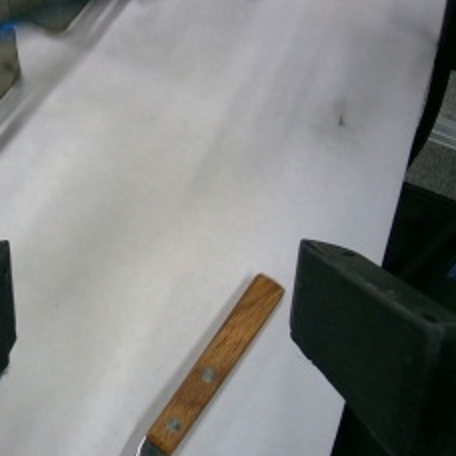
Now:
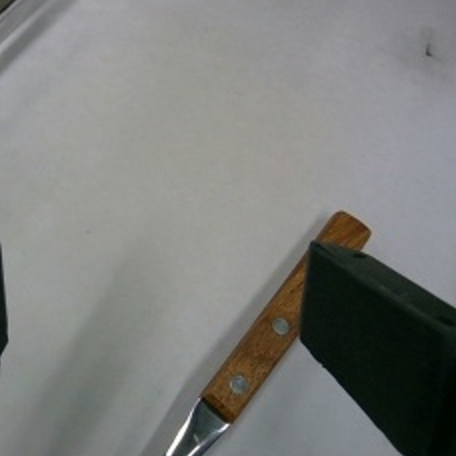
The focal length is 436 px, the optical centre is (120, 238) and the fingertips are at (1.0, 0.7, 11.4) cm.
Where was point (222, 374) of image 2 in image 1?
[162, 416]
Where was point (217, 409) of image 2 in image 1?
[157, 445]
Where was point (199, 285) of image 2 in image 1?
[146, 342]
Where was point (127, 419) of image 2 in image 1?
[91, 455]
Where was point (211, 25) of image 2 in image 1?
[155, 114]
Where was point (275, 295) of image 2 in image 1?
[205, 349]
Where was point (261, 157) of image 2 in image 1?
[197, 229]
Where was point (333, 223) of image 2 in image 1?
[253, 285]
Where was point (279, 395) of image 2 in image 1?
[205, 436]
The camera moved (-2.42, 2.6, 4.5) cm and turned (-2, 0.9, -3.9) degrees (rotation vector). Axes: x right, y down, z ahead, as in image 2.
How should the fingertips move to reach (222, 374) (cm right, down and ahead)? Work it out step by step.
Same point in image 1: (162, 416)
Lens distortion: small
Corrected for the turn = (162, 416) rotated by (2, -0.9, 3.9) degrees = (143, 400)
Shift in x = 143 - 222 = -79 px
Pixels from centre = 143 - 120 = 23 px
Depth = (focal length · move right - pixels from centre · move ahead) / shift = (436 · (-2.42) - 23 · 4.5) / (-79) = (-1055.12 - 103.5) / (-79) = -1158.62 / (-79) = 14.7 cm
Right of the camera = (x - centre x) · depth / focal length = (222 - 120) · 14.7 / 436 = 3.4 cm
Down from the camera = (y - centre y) · depth / focal length = (374 - 238) · 14.7 / 436 = 4.6 cm
From the fingertips = (right, down, depth) - fingertips = (3.4, 4.6, 14.7) - (1.0, 0.7, 11.4) = (2.4, 3.9, 3.3) cm
Between the fingers? no
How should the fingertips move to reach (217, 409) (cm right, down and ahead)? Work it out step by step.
Same point in image 1: (157, 445)
Lens distortion: small
Corrected for the turn = (157, 445) rotated by (2, -0.9, 3.9) degrees = (136, 428)
Shift in x = 136 - 217 = -81 px
Pixels from centre = 136 - 120 = 16 px
Depth = (focal length · move right - pixels from centre · move ahead) / shift = (436 · (-2.42) - 16 · 4.5) / (-81) = (-1055.12 - 72) / (-81) = -1127.12 / (-81) = 13.9 cm
Right of the camera = (x - centre x) · depth / focal length = (217 - 120) · 13.9 / 436 = 3.1 cm
Down from the camera = (y - centre y) · depth / focal length = (409 - 238) · 13.9 / 436 = 5.5 cm
From the fingertips = (right, down, depth) - fingertips = (3.1, 5.5, 13.9) - (1.0, 0.7, 11.4) = (2.1, 4.8, 2.5) cm
Between the fingers? no
